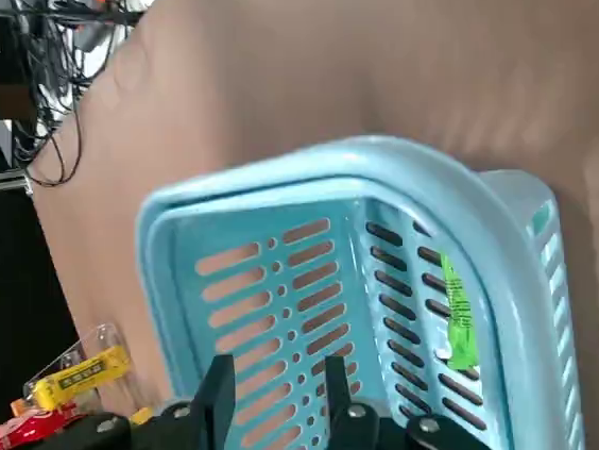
From the fingertips, how far forward (along the gripper axis) is the green snack? Measure in inches. Just the number.
4.8

Does the direction the gripper faces take it within 2 inches of the green snack? Reply YES or NO.
NO.

How far must I push the gripper forward so the fingertips line up with the blue basket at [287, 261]? Measure in inches. Just the number.
6.7

What vertical jog, in the gripper's frame, puts the fingertips in line with the blue basket? Measure in inches. Just the number. Use signs: + is up.
0.4

